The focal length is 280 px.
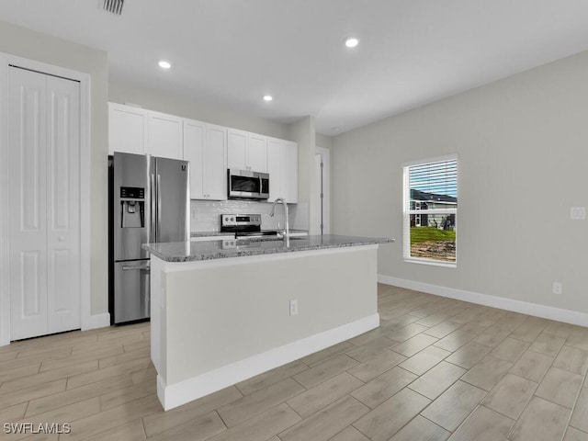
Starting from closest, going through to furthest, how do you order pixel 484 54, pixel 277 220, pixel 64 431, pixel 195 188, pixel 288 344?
pixel 64 431 < pixel 288 344 < pixel 484 54 < pixel 195 188 < pixel 277 220

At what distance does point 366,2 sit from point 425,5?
1.56 feet

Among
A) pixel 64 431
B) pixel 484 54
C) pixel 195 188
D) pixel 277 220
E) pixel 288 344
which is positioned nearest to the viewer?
pixel 64 431

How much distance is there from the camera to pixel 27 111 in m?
2.54

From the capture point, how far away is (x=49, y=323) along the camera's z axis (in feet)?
8.68

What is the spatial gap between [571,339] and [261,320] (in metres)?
2.84

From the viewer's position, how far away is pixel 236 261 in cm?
188

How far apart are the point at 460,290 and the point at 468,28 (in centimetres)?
308

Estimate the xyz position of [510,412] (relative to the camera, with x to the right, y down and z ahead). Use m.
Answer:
(1.22, 1.08, 1.58)

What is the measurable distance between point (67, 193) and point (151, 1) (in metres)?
1.89

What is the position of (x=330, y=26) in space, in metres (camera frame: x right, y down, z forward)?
(0.32, -1.72, 2.47)

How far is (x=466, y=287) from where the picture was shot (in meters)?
3.80

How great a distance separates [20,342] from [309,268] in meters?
2.68

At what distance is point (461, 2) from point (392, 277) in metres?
3.71

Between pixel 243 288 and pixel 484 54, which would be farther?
pixel 484 54

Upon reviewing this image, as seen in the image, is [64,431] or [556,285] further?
[556,285]

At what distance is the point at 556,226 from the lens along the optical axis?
3041 millimetres

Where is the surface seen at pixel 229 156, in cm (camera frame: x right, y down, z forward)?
(-97, -96, 420)

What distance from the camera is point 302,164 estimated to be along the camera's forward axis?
16.1ft

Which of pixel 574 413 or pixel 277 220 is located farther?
pixel 277 220

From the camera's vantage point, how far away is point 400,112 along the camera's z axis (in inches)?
178

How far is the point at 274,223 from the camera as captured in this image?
16.5ft

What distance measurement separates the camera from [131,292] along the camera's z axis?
3.00 m
